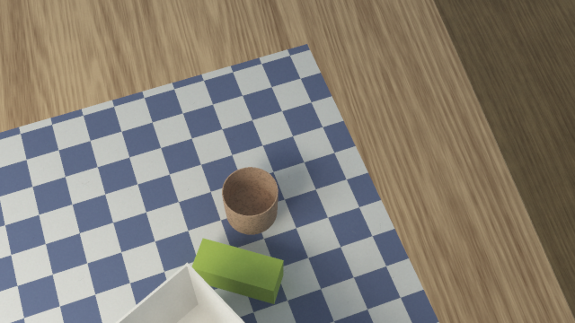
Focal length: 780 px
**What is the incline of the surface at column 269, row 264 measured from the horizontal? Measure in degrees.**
0°.

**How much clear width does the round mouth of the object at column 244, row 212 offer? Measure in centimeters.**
5.5 cm.

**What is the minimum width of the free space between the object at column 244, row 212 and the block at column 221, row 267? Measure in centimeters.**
3.1 cm.

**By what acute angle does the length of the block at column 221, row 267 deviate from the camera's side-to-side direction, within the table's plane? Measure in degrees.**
17°.

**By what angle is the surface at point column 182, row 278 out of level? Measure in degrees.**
90°.

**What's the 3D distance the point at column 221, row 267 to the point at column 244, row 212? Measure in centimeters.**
8.3 cm.

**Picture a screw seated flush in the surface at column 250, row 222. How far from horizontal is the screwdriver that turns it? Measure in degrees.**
1°.

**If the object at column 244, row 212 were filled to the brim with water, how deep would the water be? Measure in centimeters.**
3.9 cm.

